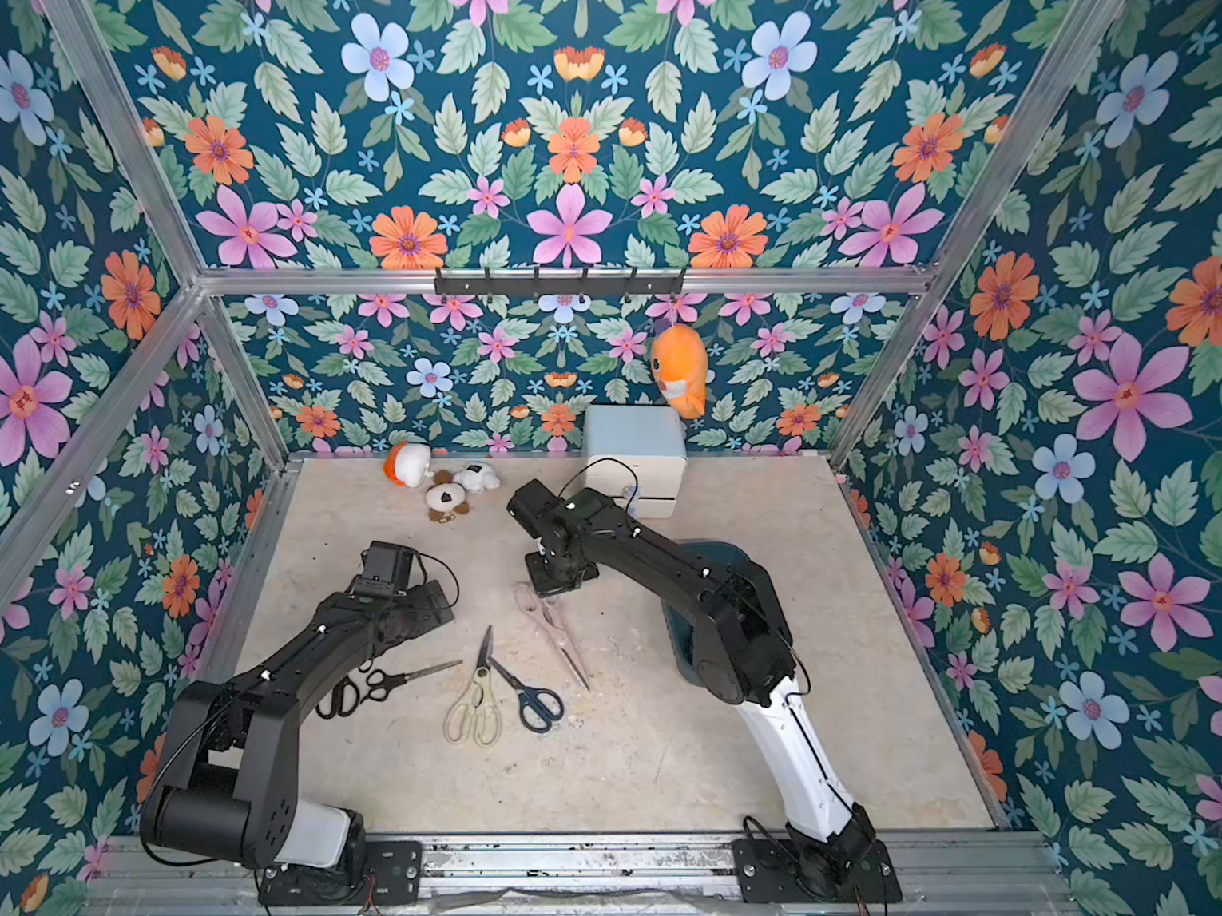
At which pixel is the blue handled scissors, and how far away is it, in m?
(538, 707), 0.893 m
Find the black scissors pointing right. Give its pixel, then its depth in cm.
(378, 683), 91.4 cm
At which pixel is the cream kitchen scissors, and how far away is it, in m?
(477, 717), 0.878 m
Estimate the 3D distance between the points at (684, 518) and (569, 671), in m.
0.398
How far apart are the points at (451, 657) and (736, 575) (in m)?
0.512
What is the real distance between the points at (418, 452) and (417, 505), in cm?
11.2
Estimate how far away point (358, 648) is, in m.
0.617
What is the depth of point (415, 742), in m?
0.865
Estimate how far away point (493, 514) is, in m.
1.134
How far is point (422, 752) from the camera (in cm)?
86.1
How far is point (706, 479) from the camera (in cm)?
119.4
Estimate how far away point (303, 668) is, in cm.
52.4
